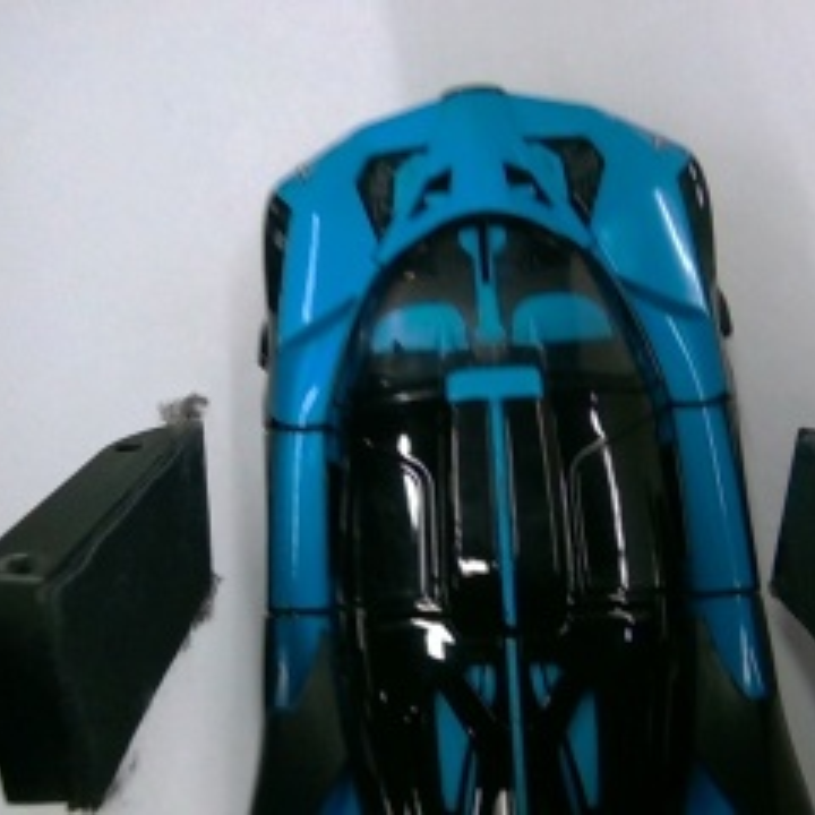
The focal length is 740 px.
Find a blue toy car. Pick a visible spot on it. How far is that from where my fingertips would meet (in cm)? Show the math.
Where the fingertips would meet: at (478, 450), depth ≈ 11.2 cm
Blue toy car: at (517, 623), depth ≈ 8.4 cm
Forward = object depth - fingertip depth = 8.4 - 11.2 = -2.8 cm
Right of the fingertips ≈ 0.2 cm
Down from the fingertips ≈ 1.8 cm
Total distance = sqrt(forward^2 + right^2 + down^2) = sqrt((-2.8)^2 + 0.2^2 + 1.8^2) = 3.3 cm
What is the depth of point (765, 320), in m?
0.125
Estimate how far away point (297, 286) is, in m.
0.109
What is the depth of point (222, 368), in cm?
13.3
